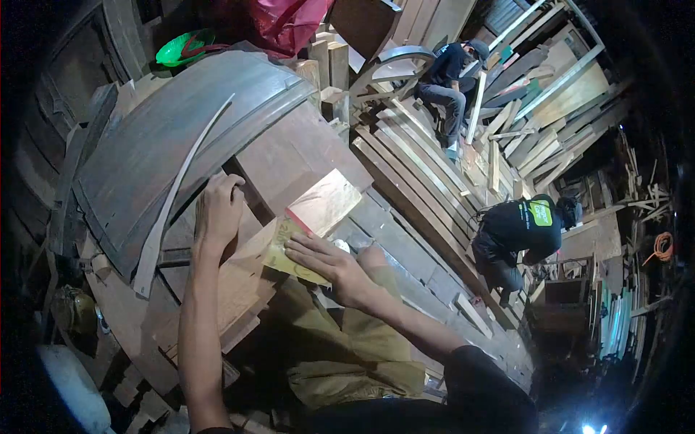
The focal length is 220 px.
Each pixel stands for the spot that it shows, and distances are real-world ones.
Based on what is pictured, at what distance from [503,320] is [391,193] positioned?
1.524 metres

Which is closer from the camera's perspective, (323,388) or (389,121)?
(323,388)

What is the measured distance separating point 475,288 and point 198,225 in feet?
5.329

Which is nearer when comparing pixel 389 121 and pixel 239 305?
pixel 239 305

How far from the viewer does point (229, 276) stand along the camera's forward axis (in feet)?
0.952

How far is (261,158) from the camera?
1.310 ft

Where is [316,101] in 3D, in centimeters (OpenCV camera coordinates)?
(-12.4, -39.0, 68.8)

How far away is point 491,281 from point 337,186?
4.903 feet

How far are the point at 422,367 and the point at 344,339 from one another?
0.214m

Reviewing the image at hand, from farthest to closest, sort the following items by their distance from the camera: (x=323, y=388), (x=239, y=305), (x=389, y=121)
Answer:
(x=389, y=121) > (x=323, y=388) > (x=239, y=305)

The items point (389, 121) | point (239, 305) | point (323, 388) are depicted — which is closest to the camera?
point (239, 305)

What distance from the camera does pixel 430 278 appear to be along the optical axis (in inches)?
50.95

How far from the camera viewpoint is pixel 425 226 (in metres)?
1.265

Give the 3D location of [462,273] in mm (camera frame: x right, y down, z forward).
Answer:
(728, 385, 1320)

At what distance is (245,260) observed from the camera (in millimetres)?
312

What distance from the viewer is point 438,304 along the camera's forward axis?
1.232 meters

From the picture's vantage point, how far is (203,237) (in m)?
0.263

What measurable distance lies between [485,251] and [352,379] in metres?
1.255

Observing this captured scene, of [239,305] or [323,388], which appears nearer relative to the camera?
[239,305]

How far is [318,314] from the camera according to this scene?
0.551 meters

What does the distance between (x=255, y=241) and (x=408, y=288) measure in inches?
38.54

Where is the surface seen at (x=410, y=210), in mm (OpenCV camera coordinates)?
(330, -26, 1251)

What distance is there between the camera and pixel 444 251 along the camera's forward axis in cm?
129.7
